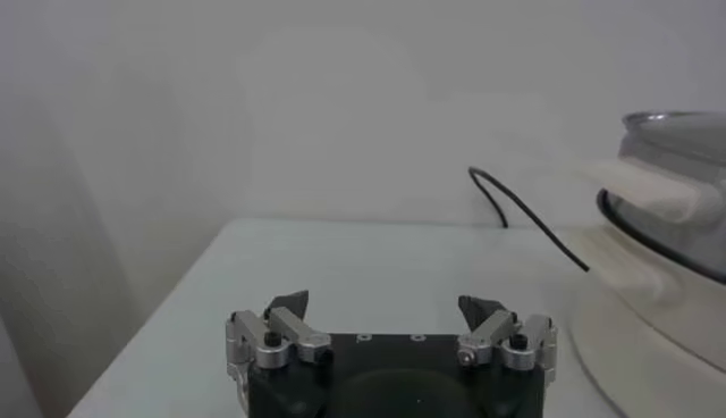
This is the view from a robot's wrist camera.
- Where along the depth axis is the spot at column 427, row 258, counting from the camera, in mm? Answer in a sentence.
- The spot at column 427, row 258 sits 512 mm from the camera.
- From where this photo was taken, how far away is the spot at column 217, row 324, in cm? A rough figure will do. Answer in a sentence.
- Measured from the camera, the spot at column 217, row 324 is 37 cm away.
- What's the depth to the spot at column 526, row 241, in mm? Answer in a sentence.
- The camera is separated from the spot at column 526, row 241 by 575 mm.
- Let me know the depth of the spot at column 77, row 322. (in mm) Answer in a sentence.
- The camera sees the spot at column 77, row 322 at a depth of 666 mm.
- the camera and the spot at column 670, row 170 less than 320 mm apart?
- yes
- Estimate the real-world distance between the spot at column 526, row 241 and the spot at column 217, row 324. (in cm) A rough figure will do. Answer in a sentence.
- Taking depth into account, the spot at column 526, row 241 and the spot at column 217, row 324 are 45 cm apart.
